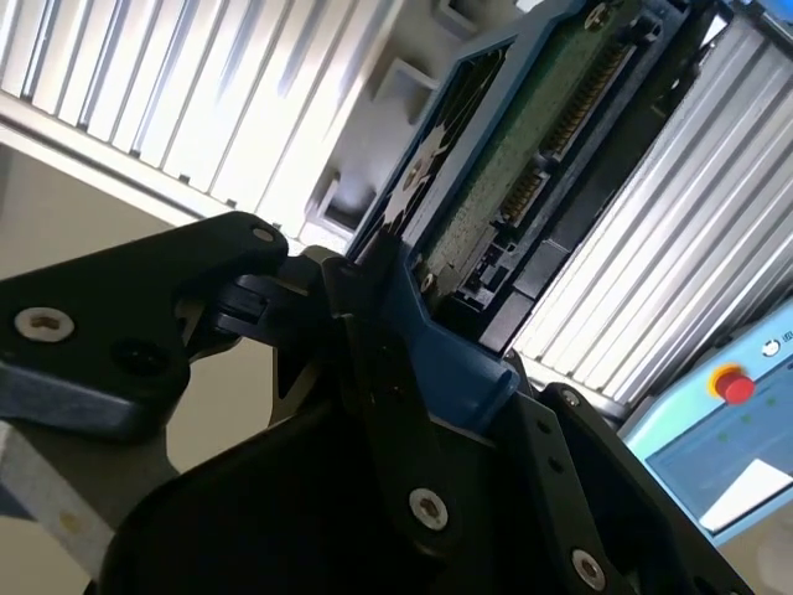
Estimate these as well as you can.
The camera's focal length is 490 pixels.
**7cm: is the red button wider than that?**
No

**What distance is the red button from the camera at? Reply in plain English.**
The distance from the camera to the red button is 44.3cm.

